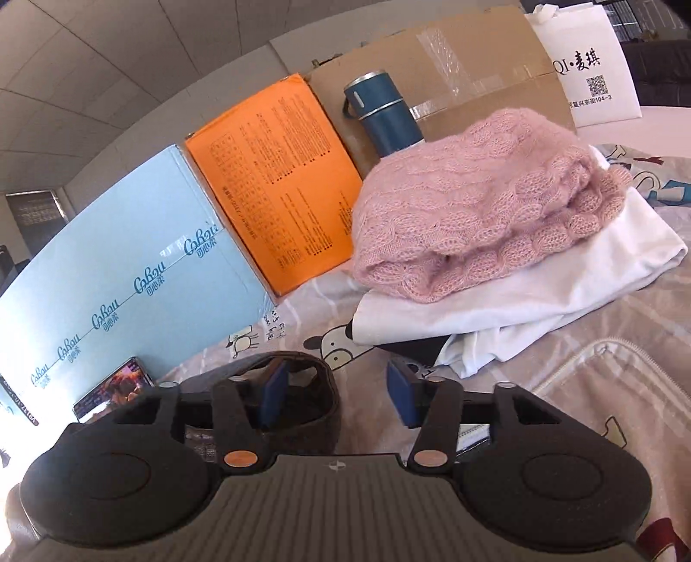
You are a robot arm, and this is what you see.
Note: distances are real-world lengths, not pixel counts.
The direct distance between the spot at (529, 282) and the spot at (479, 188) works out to 6.6 cm.
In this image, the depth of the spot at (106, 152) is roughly 305.2 cm.
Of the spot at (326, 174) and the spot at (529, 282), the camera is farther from the spot at (326, 174).
